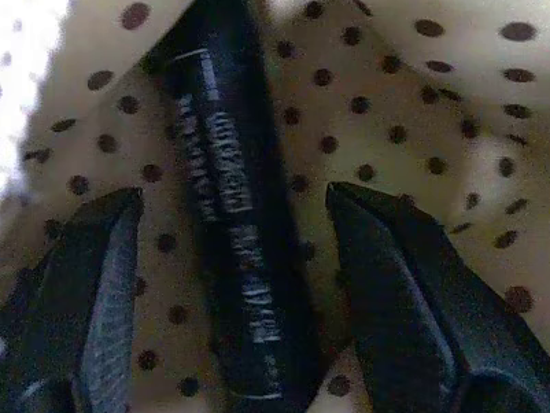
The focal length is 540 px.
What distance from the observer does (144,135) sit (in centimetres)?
10.5

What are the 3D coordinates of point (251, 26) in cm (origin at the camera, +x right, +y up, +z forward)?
(-0.4, 3.0, 8.9)

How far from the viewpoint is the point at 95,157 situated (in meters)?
0.104

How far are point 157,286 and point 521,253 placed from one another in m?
0.064

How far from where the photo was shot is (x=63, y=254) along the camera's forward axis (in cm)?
7.1

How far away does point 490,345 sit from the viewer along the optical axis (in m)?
0.066

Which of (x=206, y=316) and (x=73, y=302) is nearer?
(x=73, y=302)

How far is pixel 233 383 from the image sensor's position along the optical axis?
3.87 inches

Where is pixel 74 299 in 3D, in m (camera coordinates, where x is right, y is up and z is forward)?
(-0.025, -0.012, 0.065)

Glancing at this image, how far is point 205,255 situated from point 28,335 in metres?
0.041

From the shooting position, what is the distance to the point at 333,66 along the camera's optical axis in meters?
0.106

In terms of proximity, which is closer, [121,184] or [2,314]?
[2,314]

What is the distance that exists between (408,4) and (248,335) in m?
0.060

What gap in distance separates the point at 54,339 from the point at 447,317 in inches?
1.81

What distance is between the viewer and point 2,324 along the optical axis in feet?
0.203

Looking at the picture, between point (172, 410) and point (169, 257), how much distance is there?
3.2 centimetres

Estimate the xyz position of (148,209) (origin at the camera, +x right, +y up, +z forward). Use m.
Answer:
(-0.025, -0.001, 0.104)

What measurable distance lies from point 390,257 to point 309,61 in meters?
0.047

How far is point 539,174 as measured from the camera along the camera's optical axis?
0.316ft

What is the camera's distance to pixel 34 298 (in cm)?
6.5

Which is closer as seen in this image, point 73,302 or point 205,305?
point 73,302
